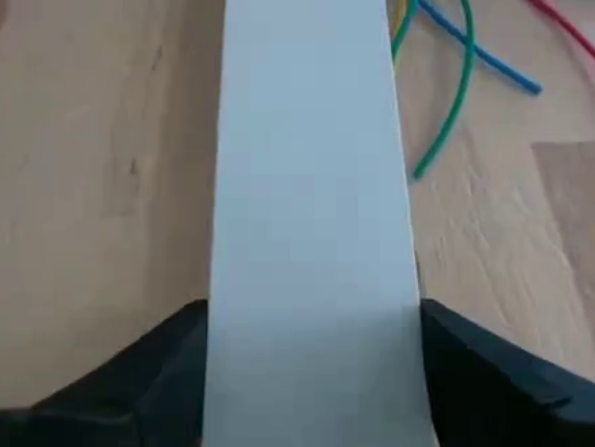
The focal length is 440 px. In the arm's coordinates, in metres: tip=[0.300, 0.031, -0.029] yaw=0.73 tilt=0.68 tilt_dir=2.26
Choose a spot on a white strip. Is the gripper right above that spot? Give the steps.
White strip: at (317, 424)
Going straight down, the gripper lands at: (313, 322)
Gap right in the image ≈ -0.001 m
Gap up in the image ≈ -0.023 m
Image right, in the arm's axes = (cos(yaw), sin(yaw)) = (cos(0.73), sin(0.73)) = (0.745, 0.667)
Image up, in the arm's axes = (-sin(yaw), cos(yaw)) = (-0.667, 0.745)
Move = gap right × image right + gap up × image up = -0.001 × (0.745, 0.667) + (-0.023) × (-0.667, 0.745) = (0.015, -0.018) m
Target = tip + move = (0.300, 0.031) + (0.015, -0.018) = (0.315, 0.013) m
Distance to move = √(0.015² + (-0.018)²) = 0.023 m
Lined up (within 0.02 m)? 0.023 ≥ 0.02, so no
